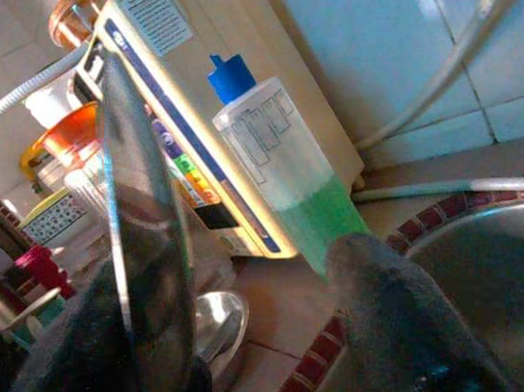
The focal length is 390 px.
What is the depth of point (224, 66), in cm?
29.0
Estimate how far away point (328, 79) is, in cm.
43.4
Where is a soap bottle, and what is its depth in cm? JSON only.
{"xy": [261, 124], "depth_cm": 28.6}
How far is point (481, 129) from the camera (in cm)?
36.2
